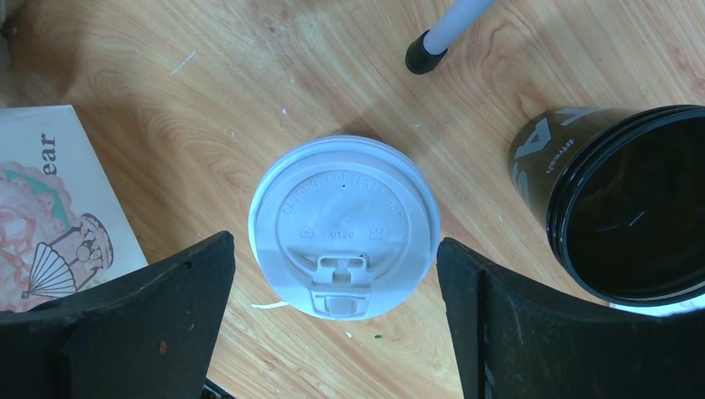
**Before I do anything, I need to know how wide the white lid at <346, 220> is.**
3.4 inches

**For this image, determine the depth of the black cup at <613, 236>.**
Roughly 7.8 inches from the viewpoint.

